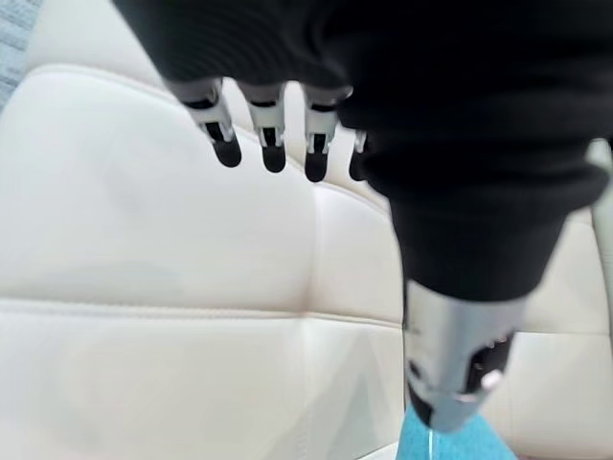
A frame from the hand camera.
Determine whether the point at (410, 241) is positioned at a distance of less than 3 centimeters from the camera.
No.

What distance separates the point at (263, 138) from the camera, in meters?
~0.157 meters.

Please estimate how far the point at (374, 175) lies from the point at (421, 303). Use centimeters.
~3.1 centimeters.

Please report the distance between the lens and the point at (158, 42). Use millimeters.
~61 millimeters.

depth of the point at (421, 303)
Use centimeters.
~6.5 centimeters.

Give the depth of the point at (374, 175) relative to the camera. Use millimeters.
~58 millimeters.

